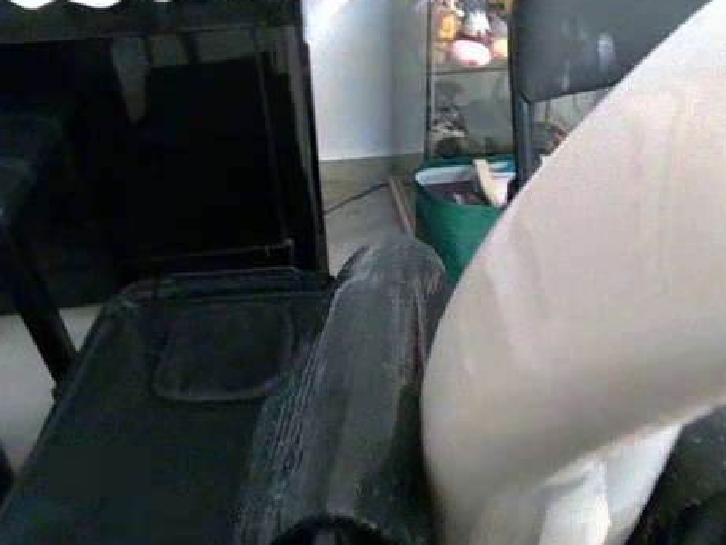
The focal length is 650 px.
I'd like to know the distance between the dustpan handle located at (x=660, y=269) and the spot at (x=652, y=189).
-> 0.008m
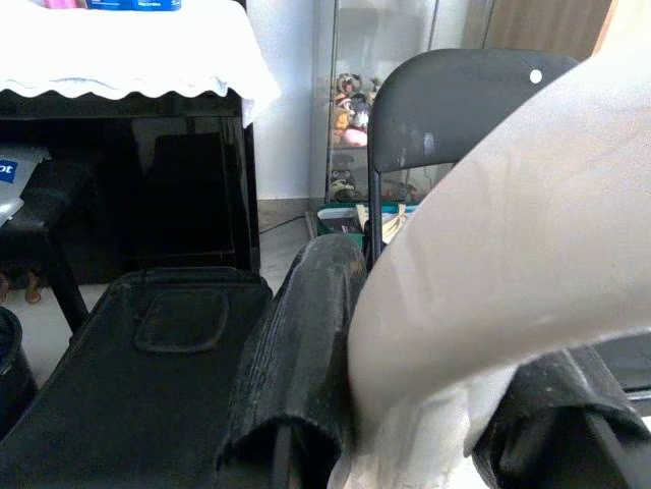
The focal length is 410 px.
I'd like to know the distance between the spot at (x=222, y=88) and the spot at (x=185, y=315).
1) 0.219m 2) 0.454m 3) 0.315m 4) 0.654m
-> 2
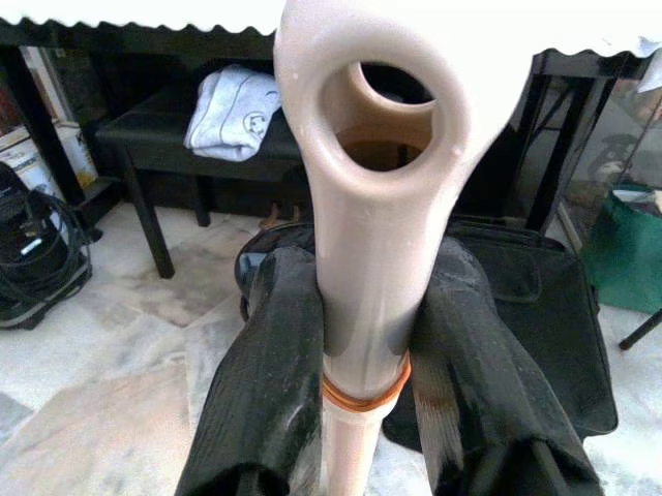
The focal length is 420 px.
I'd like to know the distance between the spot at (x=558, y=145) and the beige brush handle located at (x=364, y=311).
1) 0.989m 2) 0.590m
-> 1
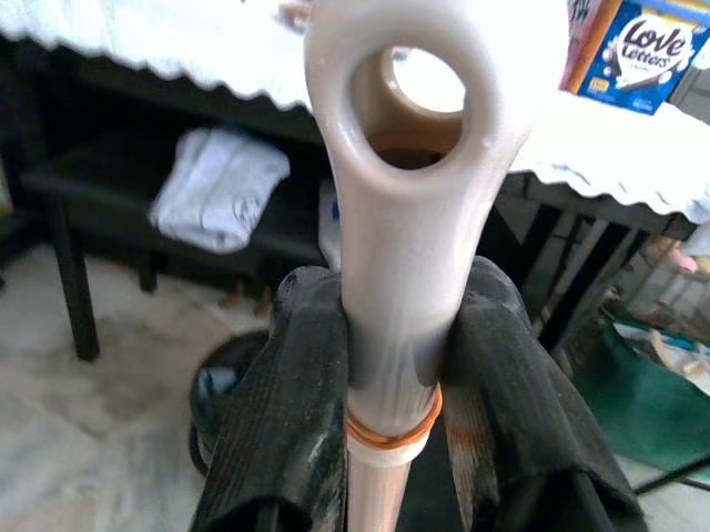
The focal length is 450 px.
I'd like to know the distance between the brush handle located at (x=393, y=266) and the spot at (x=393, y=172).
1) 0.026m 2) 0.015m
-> 2
